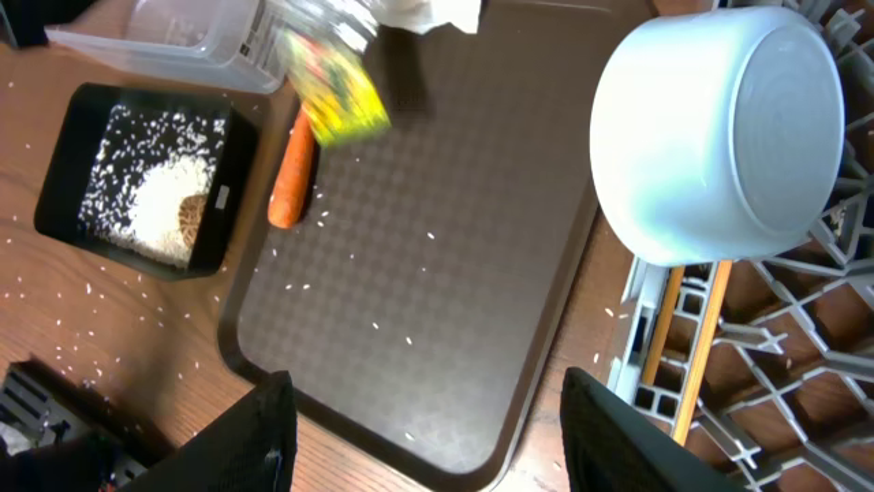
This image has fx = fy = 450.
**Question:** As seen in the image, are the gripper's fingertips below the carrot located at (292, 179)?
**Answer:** yes

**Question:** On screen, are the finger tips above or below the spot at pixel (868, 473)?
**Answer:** above

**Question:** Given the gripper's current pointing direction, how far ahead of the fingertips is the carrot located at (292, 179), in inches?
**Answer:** 12.6

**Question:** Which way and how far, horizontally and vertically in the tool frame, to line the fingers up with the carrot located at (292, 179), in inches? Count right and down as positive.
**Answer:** -5.1, 1.7

